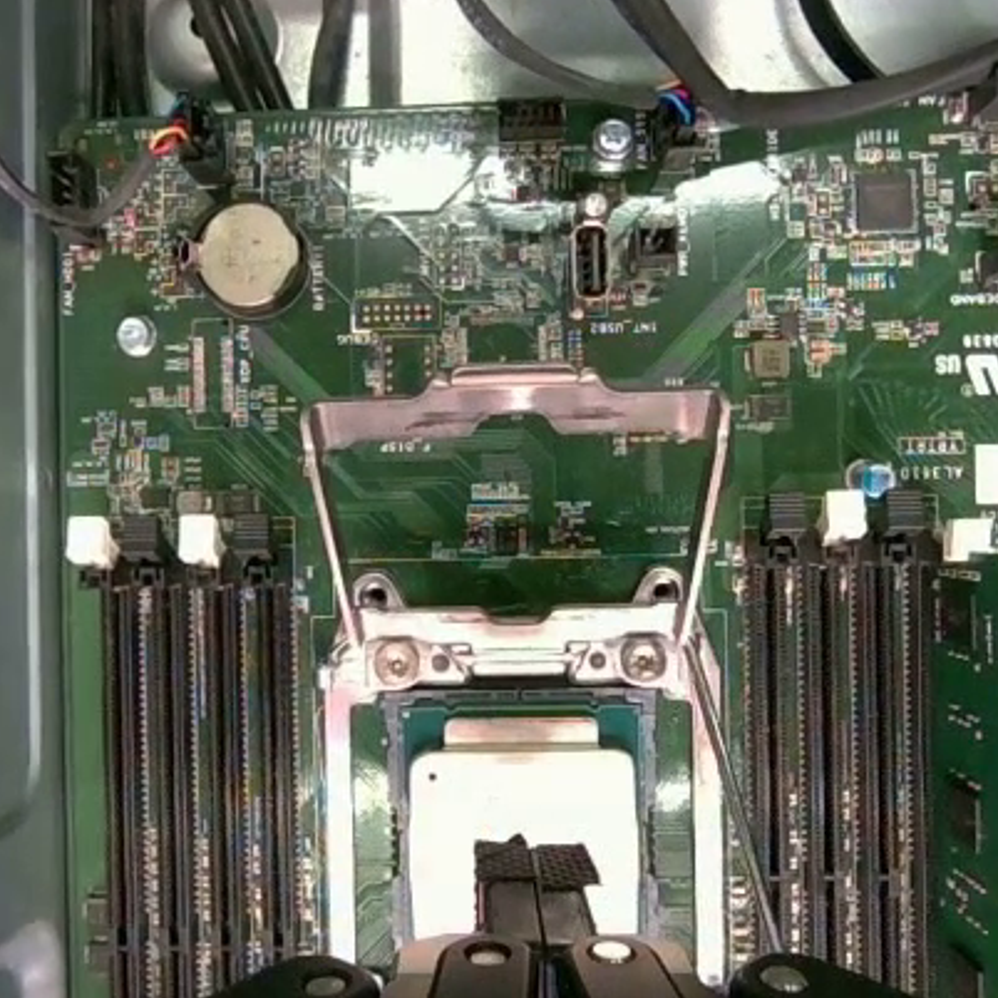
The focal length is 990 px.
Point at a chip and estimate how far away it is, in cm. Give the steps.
Pixel: (882, 194)
Endpoints: (852, 202), (914, 202)
Span in pixels = 914 - 852 = 62 px
True span ≈ 1.2 cm
Depth = focal length × true span / span in pixels = 990 × 1.2 / 62 = 19.2 cm
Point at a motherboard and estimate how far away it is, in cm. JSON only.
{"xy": [750, 517], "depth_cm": 18.8}
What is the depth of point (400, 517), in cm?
19.1
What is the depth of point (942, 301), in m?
0.187
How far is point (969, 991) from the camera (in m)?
0.168
